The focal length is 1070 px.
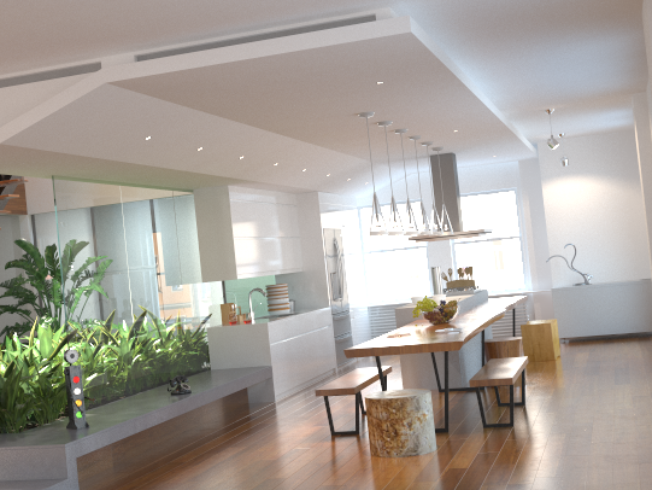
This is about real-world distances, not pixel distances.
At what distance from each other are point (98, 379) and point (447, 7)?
4.46m

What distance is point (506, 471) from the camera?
6542mm

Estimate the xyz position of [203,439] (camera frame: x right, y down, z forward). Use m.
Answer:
(-1.02, 1.62, 8.87)

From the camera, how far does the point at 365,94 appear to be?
766cm

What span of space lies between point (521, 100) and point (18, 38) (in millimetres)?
5857

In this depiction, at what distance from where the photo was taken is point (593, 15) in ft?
21.8

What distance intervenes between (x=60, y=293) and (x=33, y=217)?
1.52 meters

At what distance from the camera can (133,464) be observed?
8.00 meters

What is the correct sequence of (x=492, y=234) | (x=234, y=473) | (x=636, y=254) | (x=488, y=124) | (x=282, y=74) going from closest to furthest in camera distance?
(x=282, y=74), (x=234, y=473), (x=488, y=124), (x=636, y=254), (x=492, y=234)

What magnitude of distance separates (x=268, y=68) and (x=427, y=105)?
2604mm

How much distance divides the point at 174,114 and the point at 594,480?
3.62 m

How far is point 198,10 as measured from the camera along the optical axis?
17.8ft

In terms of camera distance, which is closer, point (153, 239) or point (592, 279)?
point (153, 239)

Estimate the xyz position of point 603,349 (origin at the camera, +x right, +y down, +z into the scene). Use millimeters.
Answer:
(3313, 1248, 13044)

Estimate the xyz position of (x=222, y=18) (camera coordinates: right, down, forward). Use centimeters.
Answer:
(-55, -121, 566)

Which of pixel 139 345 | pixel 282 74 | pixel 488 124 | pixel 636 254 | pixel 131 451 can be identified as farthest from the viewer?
pixel 636 254

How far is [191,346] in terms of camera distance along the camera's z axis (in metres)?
10.7

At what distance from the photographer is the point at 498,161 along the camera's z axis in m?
15.0

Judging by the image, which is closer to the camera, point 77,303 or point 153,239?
point 77,303

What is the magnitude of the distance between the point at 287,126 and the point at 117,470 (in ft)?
10.2

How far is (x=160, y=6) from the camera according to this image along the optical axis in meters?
5.27

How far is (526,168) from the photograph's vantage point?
15.2 metres

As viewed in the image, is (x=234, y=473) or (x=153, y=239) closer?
(x=234, y=473)
